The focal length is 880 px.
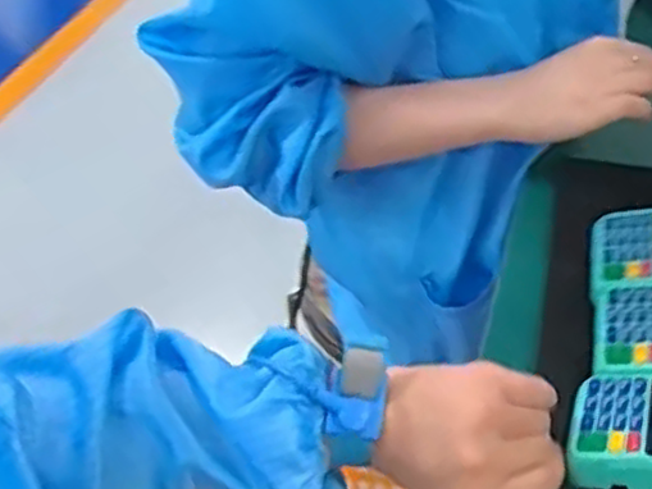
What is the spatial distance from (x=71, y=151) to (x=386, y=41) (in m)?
1.606

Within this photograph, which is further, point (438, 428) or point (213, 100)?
point (213, 100)

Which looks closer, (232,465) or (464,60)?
(232,465)

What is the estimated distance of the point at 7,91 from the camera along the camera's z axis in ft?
6.993

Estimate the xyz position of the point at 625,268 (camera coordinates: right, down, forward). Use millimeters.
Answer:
(191, 15, 537)

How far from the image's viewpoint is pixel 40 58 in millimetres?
2192

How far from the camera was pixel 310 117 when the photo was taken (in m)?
0.643

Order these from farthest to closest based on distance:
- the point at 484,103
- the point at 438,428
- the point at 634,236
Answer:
the point at 484,103
the point at 634,236
the point at 438,428

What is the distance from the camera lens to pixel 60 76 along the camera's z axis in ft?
6.997

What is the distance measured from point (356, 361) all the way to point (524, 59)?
0.322m

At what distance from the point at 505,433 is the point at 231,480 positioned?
12.9cm

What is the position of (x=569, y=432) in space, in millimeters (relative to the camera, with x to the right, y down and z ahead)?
(127, 98, 441)

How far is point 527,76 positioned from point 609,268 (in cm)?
17.3

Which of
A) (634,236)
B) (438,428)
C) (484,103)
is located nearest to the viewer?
(438,428)

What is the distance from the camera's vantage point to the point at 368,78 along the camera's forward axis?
0.649 metres

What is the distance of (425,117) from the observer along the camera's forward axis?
2.106ft

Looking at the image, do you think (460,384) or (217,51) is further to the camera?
(217,51)

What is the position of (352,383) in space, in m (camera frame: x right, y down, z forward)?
(0.014, 0.067, 0.426)

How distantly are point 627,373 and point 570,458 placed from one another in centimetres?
6.9

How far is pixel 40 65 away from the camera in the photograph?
2178mm

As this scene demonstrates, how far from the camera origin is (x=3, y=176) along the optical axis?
2.086 meters

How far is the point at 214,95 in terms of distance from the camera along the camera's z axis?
656 millimetres

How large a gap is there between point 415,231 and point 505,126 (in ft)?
0.423
